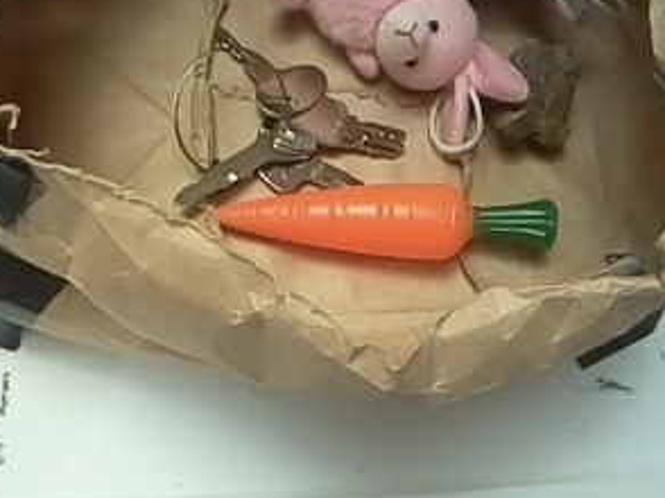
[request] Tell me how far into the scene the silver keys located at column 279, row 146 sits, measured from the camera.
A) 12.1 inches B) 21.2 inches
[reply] A)
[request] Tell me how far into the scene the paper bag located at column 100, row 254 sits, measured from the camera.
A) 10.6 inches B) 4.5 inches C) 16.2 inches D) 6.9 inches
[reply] D)
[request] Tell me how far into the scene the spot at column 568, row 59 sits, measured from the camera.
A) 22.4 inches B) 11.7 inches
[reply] B)
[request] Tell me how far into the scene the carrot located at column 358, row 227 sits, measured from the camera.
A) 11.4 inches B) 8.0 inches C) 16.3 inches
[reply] A)
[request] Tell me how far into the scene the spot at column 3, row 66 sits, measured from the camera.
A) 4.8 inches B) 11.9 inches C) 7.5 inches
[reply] B)
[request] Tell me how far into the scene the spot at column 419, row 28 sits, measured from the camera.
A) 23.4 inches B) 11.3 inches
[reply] B)
